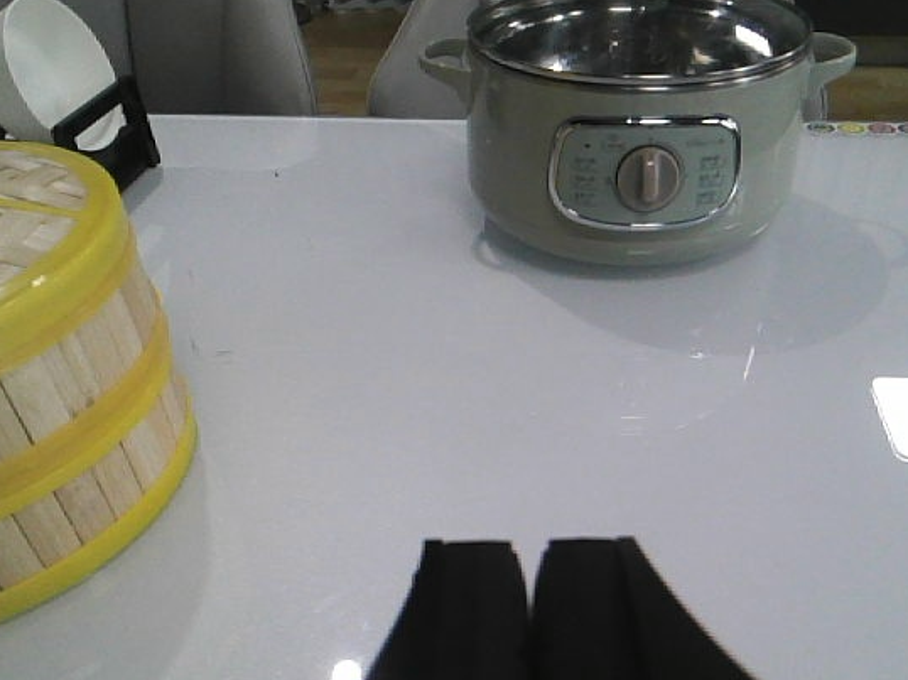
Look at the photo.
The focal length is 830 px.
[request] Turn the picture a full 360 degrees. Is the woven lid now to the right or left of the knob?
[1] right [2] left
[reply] 2
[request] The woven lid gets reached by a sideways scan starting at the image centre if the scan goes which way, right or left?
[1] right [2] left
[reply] 2
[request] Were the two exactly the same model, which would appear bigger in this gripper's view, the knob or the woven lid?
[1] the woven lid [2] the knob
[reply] 1
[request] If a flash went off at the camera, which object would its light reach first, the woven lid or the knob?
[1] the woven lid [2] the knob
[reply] 1
